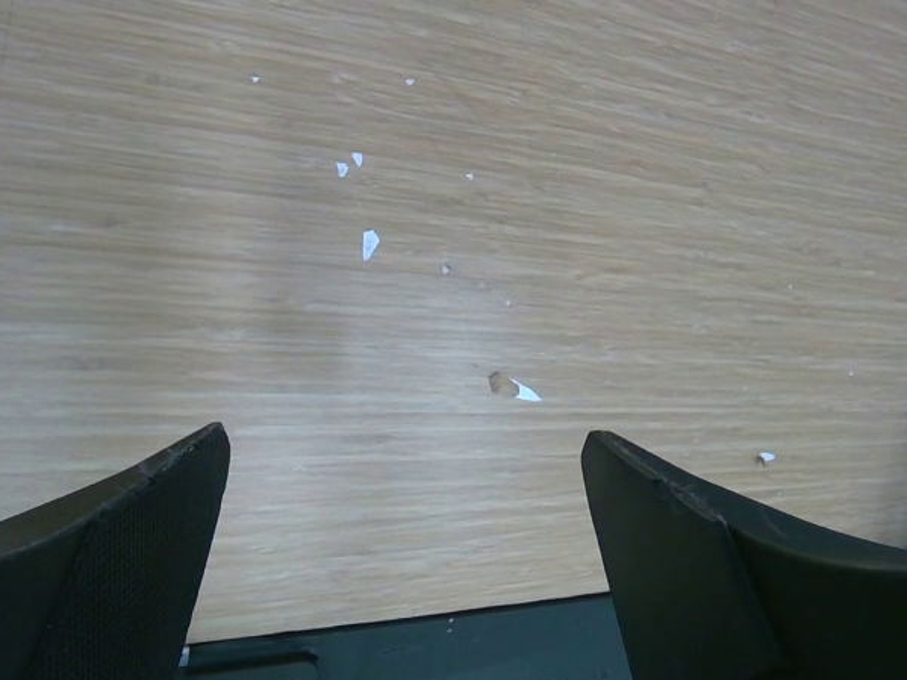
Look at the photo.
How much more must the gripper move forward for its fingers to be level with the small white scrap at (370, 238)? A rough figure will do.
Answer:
180 mm
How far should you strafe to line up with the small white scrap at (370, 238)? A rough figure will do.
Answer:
24 mm left
